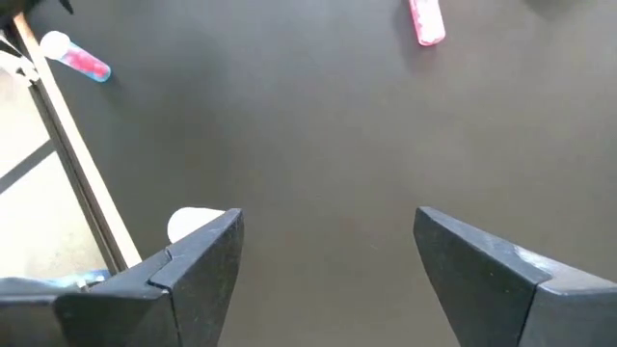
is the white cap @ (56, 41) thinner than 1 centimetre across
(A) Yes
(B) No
(B)

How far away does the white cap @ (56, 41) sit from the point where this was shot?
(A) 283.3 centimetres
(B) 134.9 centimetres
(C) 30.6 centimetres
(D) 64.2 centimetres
(C)

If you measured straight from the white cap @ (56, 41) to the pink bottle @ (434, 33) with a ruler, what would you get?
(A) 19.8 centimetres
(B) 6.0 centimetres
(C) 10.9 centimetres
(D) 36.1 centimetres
(D)

